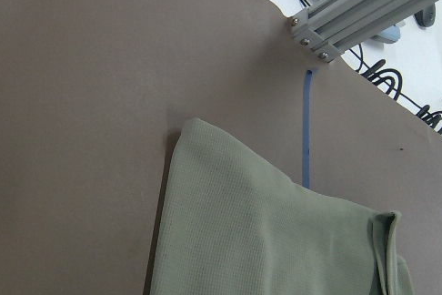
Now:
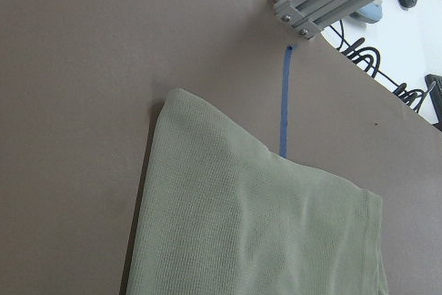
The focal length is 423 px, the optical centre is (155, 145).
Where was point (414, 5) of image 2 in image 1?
[432, 23]
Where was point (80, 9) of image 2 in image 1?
[92, 37]
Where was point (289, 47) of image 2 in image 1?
[309, 71]
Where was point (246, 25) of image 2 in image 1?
[263, 49]
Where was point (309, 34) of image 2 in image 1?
[329, 57]
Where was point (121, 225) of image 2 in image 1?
[136, 267]
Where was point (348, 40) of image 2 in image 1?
[367, 62]
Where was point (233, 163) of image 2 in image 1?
[254, 195]
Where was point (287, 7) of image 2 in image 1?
[306, 30]
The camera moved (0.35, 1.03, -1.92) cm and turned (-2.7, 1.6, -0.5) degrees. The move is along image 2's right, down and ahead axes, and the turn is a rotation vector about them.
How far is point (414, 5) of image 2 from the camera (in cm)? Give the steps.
Same point in image 1: (432, 23)
Lens distortion: small
With the camera's turn undone = (432, 23) rotated by (2.7, -1.6, 0.5) degrees = (420, 6)
Parallax in x = 420 − 414 = 6 px, too small to triangulate
Depth ≈ 108.5 cm
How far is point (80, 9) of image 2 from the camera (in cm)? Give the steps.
Same point in image 1: (92, 37)
Lens distortion: small
With the camera's turn undone = (92, 37) rotated by (2.7, -1.6, 0.5) degrees = (80, 14)
Parallax in y = 14 − 9 = 5 px, too small to triangulate
Depth ≈ 34.0 cm
